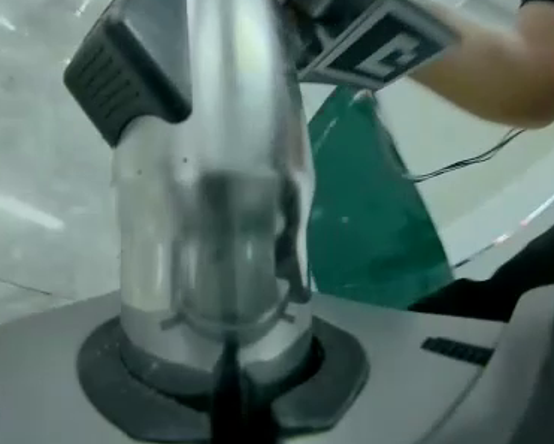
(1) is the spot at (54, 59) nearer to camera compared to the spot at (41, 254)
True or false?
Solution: False
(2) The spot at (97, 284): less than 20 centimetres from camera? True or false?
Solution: False
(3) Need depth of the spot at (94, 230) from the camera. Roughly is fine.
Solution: The depth of the spot at (94, 230) is 30 centimetres.
